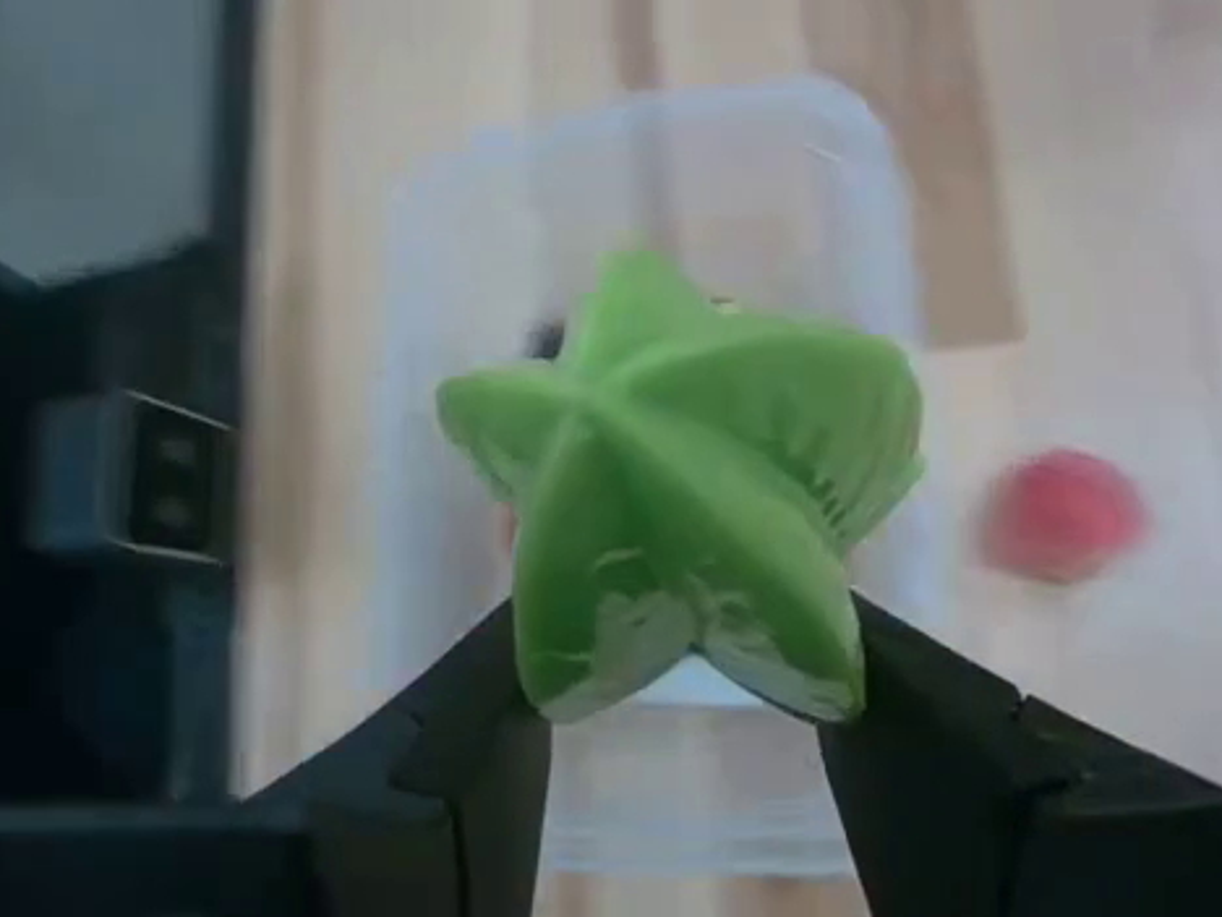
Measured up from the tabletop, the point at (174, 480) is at 3.3 cm.
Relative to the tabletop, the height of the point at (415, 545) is 0.0 cm.
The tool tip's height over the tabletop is 11.9 cm.
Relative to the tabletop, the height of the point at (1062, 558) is 1.6 cm.
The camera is 22.9 cm above the tabletop.
